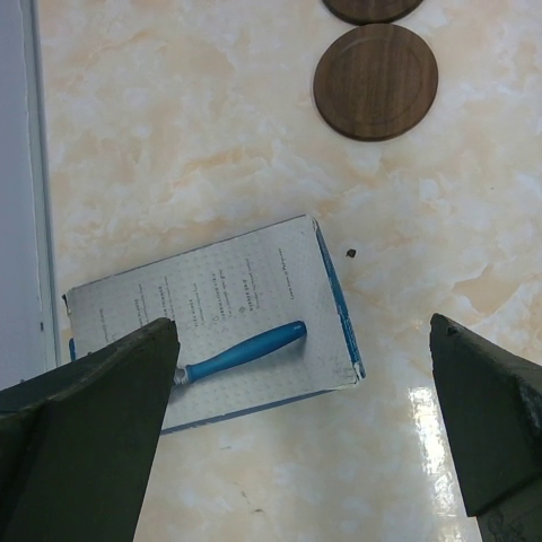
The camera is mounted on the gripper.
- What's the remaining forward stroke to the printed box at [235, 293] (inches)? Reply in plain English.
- Projected onto the approach axis, the distance from the fingertips to the printed box at [235, 293] comes to 3.8 inches.
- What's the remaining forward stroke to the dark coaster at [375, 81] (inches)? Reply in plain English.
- Projected onto the approach axis, the distance from the fingertips to the dark coaster at [375, 81] comes to 9.1 inches.
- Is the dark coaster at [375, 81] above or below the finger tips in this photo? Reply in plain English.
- In the photo, the dark coaster at [375, 81] is above the finger tips.
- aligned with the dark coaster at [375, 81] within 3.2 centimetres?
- Nope
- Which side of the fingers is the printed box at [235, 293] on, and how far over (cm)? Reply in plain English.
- The side offset from the fingertips to the printed box at [235, 293] works out to 4.3 centimetres to the left.
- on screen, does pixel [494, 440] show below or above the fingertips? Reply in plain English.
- Pixel [494, 440] appears below the fingertips in the shot.
